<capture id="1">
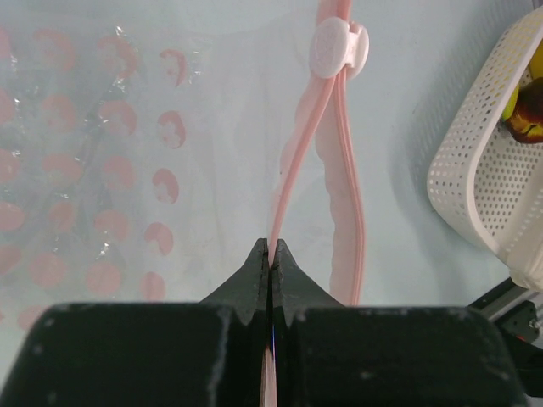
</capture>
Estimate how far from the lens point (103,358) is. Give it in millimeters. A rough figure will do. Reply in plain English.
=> In camera coordinates, point (103,358) has a depth of 31 mm.
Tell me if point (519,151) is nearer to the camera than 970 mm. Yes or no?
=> Yes.
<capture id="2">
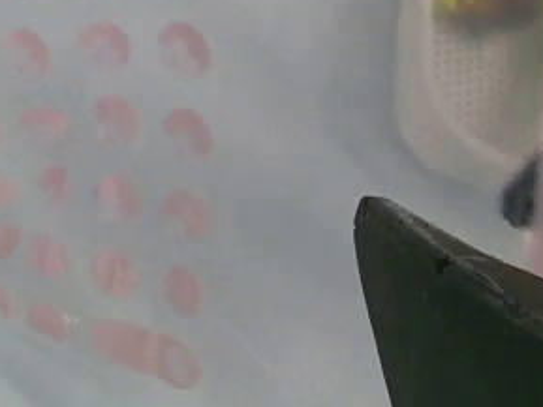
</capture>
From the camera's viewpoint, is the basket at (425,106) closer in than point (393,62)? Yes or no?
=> Yes.
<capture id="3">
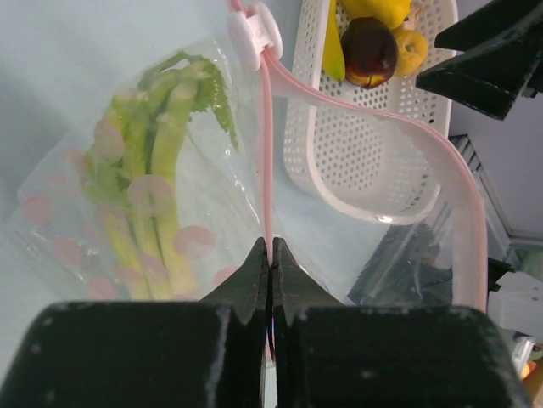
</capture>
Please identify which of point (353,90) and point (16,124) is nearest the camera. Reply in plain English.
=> When point (353,90) and point (16,124) are compared by distance to the camera, the closer is point (16,124).
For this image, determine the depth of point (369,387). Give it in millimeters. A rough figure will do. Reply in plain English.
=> The estimated depth of point (369,387) from the camera is 29 mm.
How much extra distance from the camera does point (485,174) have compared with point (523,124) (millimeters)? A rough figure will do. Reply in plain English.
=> Compared with point (523,124), point (485,174) is farther from the lens by 118 mm.
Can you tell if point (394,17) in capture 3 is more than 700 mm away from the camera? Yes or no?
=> No.
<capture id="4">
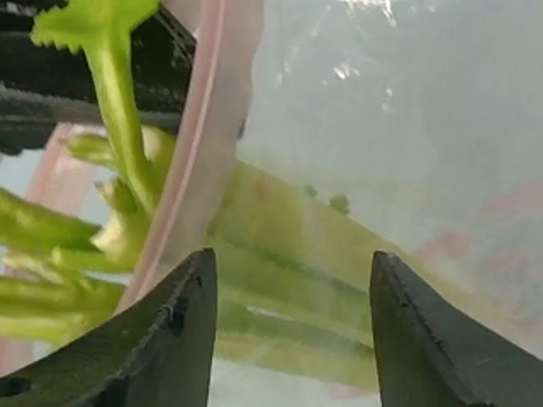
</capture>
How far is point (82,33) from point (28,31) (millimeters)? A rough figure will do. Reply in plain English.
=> The real-world distance between point (82,33) and point (28,31) is approximately 26 mm.
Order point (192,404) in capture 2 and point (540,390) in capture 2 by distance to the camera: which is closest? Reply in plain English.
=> Looking at point (192,404) in capture 2 and point (540,390) in capture 2, the camera sits closer to point (540,390) in capture 2.
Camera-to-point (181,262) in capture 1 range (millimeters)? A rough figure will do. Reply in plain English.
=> Looking through the camera, point (181,262) in capture 1 is about 323 mm away.
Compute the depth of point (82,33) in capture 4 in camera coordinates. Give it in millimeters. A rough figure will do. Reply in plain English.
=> Seen from the camera, point (82,33) in capture 4 lies at a depth of 167 mm.
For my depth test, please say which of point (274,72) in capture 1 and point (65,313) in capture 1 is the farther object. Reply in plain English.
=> Of the pair point (274,72) in capture 1 and point (65,313) in capture 1, the one farther out is point (274,72) in capture 1.
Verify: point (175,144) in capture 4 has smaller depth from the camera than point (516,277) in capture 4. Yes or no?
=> Yes.
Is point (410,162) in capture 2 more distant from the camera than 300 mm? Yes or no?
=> Yes.
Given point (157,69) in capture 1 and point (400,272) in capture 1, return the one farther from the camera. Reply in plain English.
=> Comparing how far point (157,69) in capture 1 and point (400,272) in capture 1 are from the camera, the farther is point (400,272) in capture 1.
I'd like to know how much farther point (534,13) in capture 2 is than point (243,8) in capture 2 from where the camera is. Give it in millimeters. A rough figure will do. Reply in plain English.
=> Taking point (243,8) in capture 2 as the reference, point (534,13) in capture 2 is farther away by 105 mm.
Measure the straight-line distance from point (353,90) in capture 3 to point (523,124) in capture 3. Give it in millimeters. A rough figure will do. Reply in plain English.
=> A string stretched from point (353,90) in capture 3 to point (523,124) in capture 3 would measure 335 mm.
